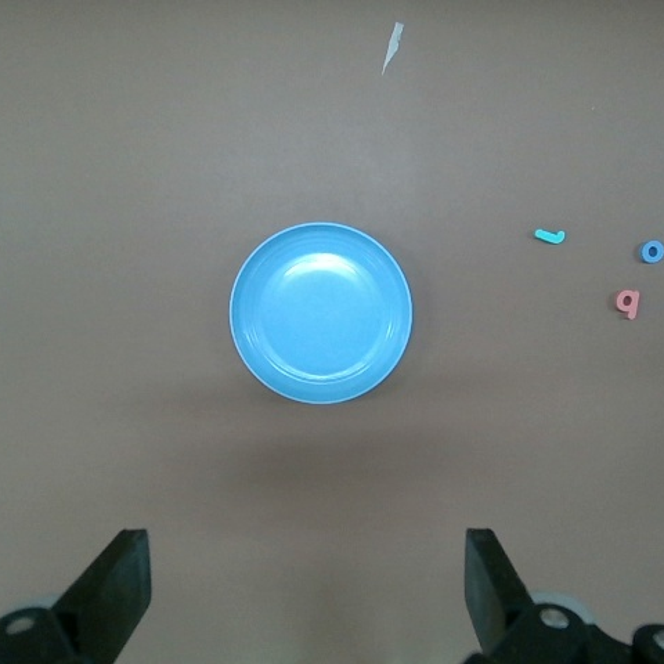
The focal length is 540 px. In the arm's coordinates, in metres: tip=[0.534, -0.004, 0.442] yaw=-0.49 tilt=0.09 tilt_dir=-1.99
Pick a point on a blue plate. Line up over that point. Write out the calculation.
Blue plate: at (321, 303)
Where the gripper would land: (331, 324)
Gap right in the picture ≈ -0.010 m
Gap up in the picture ≈ 0.024 m
Picture right, in the arm's axes = (cos(yaw), sin(yaw)) = (cos(-0.49), sin(-0.49)) = (0.882, -0.471)
Picture up, in the arm's axes = (-sin(yaw), cos(yaw)) = (0.471, 0.882)
Move = gap right × picture right + gap up × picture up = -0.010 × (0.882, -0.471) + 0.024 × (0.471, 0.882) = (0.002, 0.026) m
Goal = tip + move = (0.534, -0.004) + (0.002, 0.026) = (0.536, 0.022) m
Distance to move = √(0.002² + 0.026²) = 0.026 m
Lined up to begin with (within 0.02 m)? 0.026 ≥ 0.02, so no
